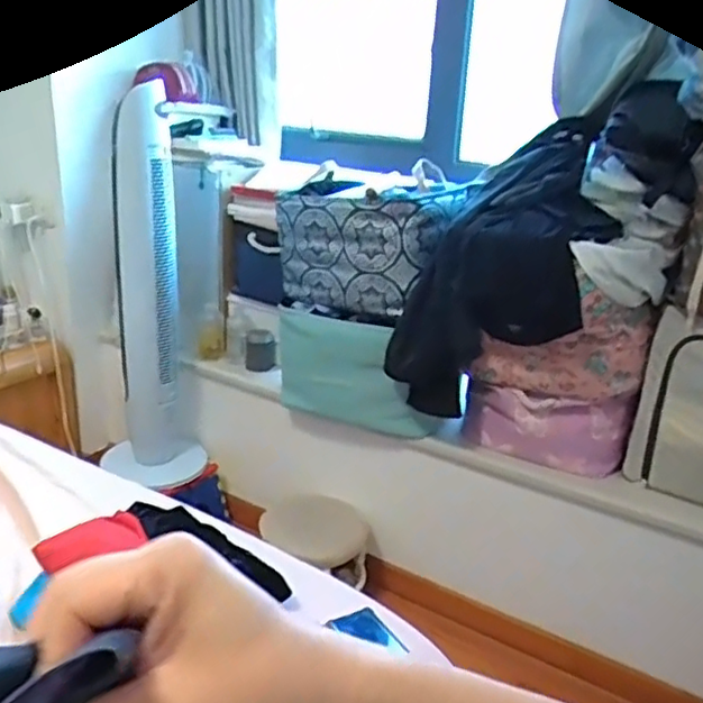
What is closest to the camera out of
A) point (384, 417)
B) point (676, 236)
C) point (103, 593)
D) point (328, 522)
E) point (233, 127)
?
point (103, 593)

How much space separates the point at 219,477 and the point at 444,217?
970 mm

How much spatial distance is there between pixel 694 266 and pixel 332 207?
747 mm

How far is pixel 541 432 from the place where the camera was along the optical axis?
5.003 ft

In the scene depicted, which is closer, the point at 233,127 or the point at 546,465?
the point at 546,465

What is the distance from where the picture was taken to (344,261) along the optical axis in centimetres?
157.1

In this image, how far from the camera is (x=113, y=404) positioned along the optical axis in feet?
6.978

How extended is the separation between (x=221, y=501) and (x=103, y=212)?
0.875 metres

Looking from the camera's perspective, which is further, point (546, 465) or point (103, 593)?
point (546, 465)

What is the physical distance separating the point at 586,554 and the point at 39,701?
1.399 m

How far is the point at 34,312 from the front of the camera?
2.020 m

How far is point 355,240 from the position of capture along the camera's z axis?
154.2cm

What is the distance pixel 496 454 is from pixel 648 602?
421 mm

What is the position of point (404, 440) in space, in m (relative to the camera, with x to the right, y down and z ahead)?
(0.124, 0.208, 1.650)

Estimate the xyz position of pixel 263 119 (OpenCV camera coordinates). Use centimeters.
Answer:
(-26.9, -70.7, 216.0)

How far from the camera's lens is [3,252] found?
202.2 centimetres

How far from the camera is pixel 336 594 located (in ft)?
3.395

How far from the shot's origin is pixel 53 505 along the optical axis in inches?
47.44

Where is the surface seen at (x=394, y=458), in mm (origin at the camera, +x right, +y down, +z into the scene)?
(103, 255, 1687)

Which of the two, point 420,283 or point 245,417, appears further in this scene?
point 245,417

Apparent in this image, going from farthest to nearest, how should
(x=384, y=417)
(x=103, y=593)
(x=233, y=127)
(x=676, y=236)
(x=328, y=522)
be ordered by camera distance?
1. (x=233, y=127)
2. (x=328, y=522)
3. (x=384, y=417)
4. (x=676, y=236)
5. (x=103, y=593)

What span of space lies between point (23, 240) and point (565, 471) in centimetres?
156.1

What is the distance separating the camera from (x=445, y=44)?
1899mm
